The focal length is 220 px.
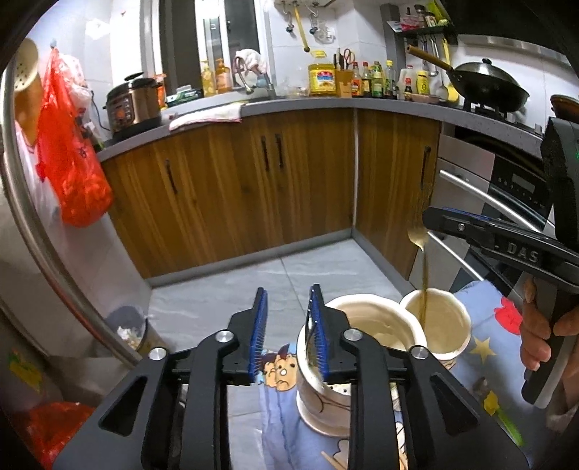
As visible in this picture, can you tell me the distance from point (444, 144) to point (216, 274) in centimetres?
116.9

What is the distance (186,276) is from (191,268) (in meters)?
0.064

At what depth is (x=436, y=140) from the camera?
0.515 metres

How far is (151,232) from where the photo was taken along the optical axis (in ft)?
2.935

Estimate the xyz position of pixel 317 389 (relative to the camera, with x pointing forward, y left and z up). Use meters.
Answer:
(0.104, -0.015, -0.085)

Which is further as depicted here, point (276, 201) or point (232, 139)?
point (276, 201)

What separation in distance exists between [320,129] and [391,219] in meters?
0.490

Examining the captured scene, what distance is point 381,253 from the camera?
1014 millimetres

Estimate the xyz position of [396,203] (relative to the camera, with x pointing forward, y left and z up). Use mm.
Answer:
(811, -422, 142)

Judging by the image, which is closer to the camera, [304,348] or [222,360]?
[222,360]

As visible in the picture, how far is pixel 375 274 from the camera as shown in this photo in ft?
3.446

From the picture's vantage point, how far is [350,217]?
1200 millimetres

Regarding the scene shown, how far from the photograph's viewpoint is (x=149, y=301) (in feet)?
3.300

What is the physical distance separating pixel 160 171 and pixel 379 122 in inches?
35.52

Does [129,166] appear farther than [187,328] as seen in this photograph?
No

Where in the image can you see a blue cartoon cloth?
(481, 318)

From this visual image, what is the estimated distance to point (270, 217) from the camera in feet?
3.457

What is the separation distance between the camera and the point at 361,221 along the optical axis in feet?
3.708
